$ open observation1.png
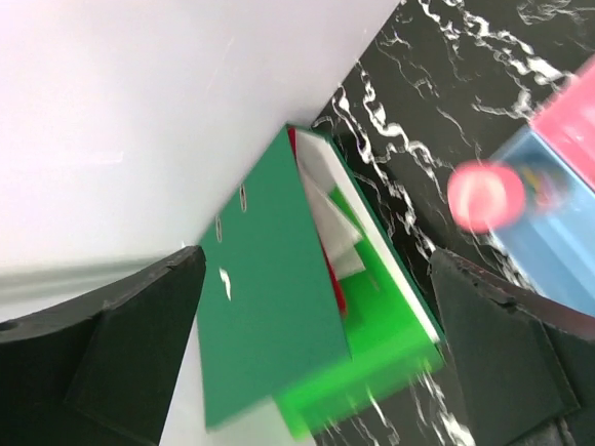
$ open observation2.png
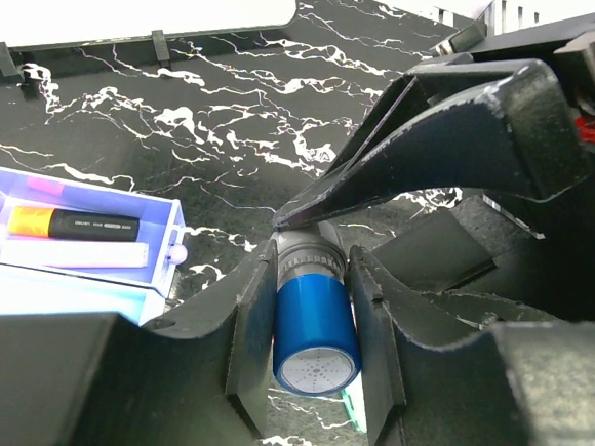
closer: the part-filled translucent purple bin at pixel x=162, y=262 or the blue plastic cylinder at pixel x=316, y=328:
the blue plastic cylinder
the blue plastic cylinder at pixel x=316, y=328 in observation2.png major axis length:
38 millimeters
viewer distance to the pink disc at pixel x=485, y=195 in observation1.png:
255 millimeters
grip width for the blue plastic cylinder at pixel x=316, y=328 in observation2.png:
26 millimeters
